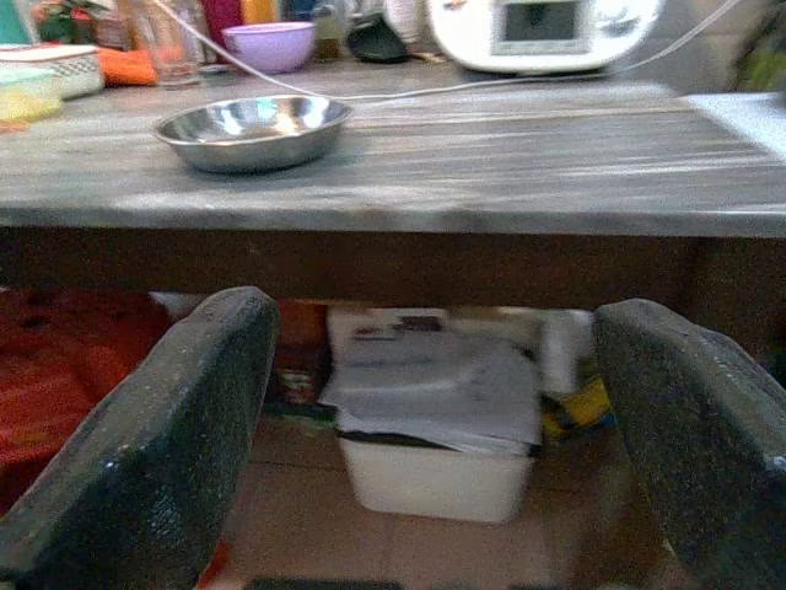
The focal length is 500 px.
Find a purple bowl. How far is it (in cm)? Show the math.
Pixel: (287, 43)
Endpoints: (231, 51), (313, 44)
Apparent size = √((313 - 231)² + (51 - 44)²) = 82 px
True size ≈ 12.4 cm
Depth = focal length · true size / apparent size = 500 · 12.4 / 82 = 75.6 cm
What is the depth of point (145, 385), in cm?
6.6
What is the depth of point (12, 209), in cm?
34.9
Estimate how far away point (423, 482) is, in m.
0.844
